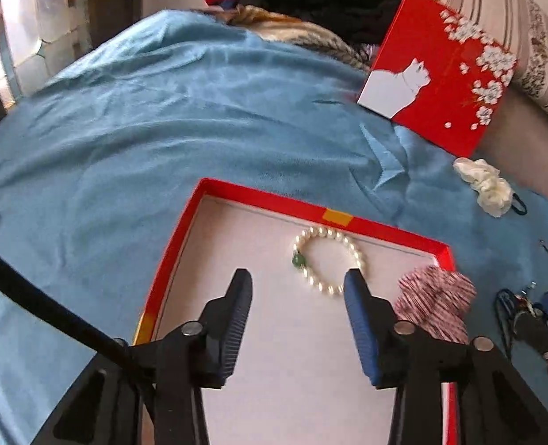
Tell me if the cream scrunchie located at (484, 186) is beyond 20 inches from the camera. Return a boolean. False
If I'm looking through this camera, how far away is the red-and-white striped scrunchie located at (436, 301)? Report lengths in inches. About 7.7 inches.
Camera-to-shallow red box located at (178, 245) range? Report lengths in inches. About 8.1 inches.
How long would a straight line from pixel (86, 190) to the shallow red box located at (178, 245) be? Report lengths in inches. About 4.9 inches.
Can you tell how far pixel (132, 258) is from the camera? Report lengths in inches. About 8.1 inches.
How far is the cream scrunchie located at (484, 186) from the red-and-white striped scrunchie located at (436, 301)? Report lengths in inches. About 9.8 inches.
